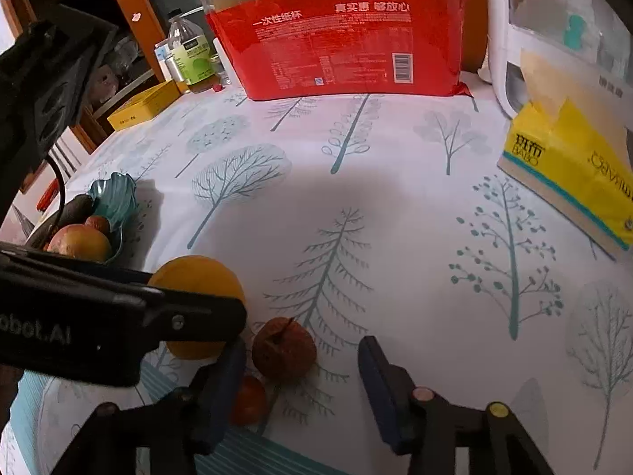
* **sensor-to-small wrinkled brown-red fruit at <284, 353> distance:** 4.3 inches
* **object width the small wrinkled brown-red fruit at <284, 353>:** 1.1 inches
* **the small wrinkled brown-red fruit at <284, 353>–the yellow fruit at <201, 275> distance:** 2.1 inches
